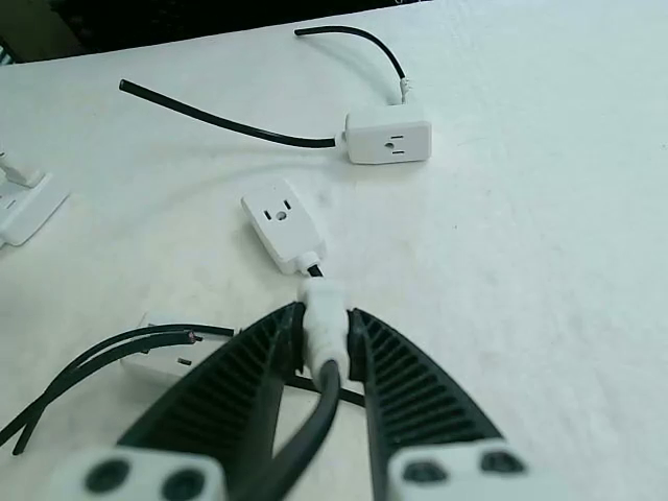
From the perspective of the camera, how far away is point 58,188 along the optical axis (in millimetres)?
302

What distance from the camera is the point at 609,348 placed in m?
0.22

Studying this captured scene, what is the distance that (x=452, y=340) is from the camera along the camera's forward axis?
0.742 ft

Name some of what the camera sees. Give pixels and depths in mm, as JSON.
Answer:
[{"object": "white outlet socket", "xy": [283, 223], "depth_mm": 251}]

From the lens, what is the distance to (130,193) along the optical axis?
304mm

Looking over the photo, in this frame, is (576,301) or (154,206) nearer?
(576,301)

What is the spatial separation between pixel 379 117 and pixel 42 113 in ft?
0.88

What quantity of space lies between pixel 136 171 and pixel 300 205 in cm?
13.1

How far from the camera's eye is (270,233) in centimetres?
24.9

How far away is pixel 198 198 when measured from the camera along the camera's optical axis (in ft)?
0.97

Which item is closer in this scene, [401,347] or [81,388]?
[401,347]

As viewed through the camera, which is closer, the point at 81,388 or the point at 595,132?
the point at 81,388

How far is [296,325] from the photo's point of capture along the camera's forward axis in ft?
0.43

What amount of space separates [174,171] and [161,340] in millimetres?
134

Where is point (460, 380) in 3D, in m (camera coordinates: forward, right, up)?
(0.215, 0.054, -0.059)

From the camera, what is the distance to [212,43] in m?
0.39

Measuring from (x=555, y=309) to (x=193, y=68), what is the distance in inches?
12.44

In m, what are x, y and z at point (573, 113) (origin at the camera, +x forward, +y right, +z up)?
(0.302, 0.148, 0.088)
